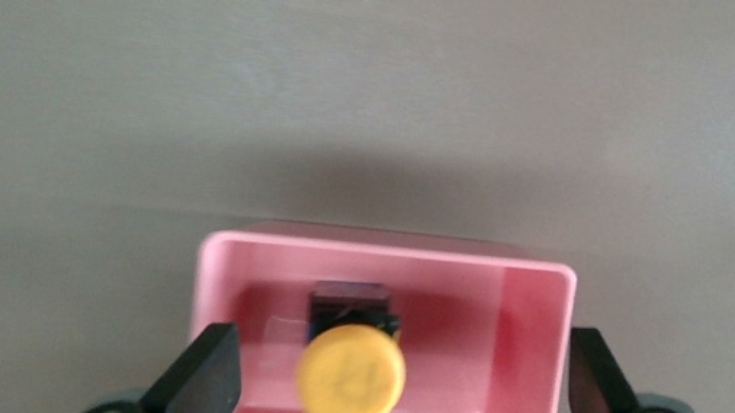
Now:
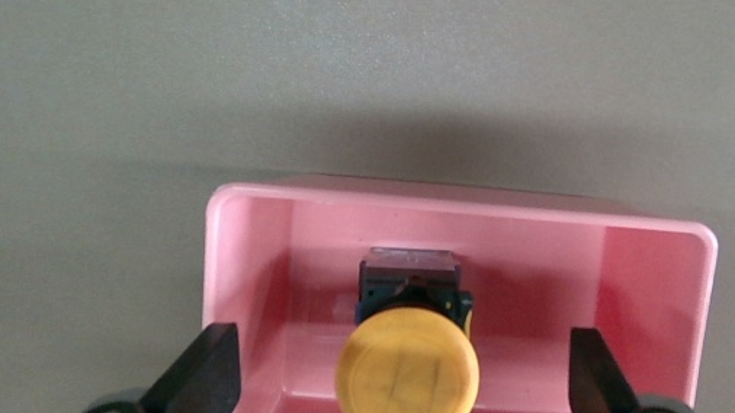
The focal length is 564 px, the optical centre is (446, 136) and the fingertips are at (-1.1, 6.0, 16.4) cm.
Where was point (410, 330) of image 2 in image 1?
[353, 341]
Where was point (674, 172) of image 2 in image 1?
[558, 222]
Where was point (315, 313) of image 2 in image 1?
[269, 334]
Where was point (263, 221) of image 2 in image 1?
[236, 259]
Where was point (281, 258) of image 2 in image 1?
[245, 288]
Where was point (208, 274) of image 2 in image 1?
[197, 300]
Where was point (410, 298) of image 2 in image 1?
[352, 319]
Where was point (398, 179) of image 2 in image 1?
[342, 225]
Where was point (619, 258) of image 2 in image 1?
[513, 290]
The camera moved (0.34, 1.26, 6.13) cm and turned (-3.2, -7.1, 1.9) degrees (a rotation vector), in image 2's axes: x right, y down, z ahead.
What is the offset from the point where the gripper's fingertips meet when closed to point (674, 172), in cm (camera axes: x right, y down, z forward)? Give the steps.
Same point in image 1: (558, 222)
Lens distortion: small
With the camera's turn undone = (558, 222) rotated by (3.2, 7.1, -1.9) degrees = (634, 187)
Parallax in x = 634 − 674 = -40 px
Pixels from centre = 634 − 446 = 188 px
Depth = (focal length × move right − pixels from centre × move ahead) ÷ parallax = (564 × 0.34 − 188 × 6.13) ÷ (-40) = (191.76 − 1152.44) ÷ (-40) = -960.68 ÷ (-40) = 24.0 cm
Right of the camera = (x − centre x) × depth ÷ focal length = (674 − 446) × 24.0 ÷ 564 = 9.7 cm
Down from the camera = (y − centre y) × depth ÷ focal length = (172 − 136) × 24.0 ÷ 564 = 1.5 cm
Offset = (right, down, depth) − fingertips = (9.7, 1.5, 24.0) − (-1.1, 6.0, 16.4) = (10.8, -4.5, 7.6) cm
Between the fingers? no
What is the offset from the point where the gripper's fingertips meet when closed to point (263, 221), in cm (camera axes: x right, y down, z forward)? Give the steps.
Same point in image 1: (236, 259)
Lens distortion: small
With the camera's turn undone = (236, 259) rotated by (3.2, 7.1, -1.9) degrees = (318, 228)
Parallax in x = 318 − 263 = 55 px
Pixels from centre = 318 − 446 = -128 px
Depth = (focal length × move right − pixels from centre × move ahead) ÷ parallax = (564 × 0.34 − (-128) × 6.13) ÷ 55 = (191.76 − (-784.64)) ÷ 55 = 976.4 ÷ 55 = 17.8 cm
Right of the camera = (x − centre x) × depth ÷ focal length = (263 − 446) × 17.8 ÷ 564 = -5.8 cm
Down from the camera = (y − centre y) × depth ÷ focal length = (221 − 136) × 17.8 ÷ 564 = 2.7 cm
Offset = (right, down, depth) − fingertips = (-5.8, 2.7, 17.8) − (-1.1, 6.0, 16.4) = (-4.7, -3.3, 1.4) cm
Between the fingers? no
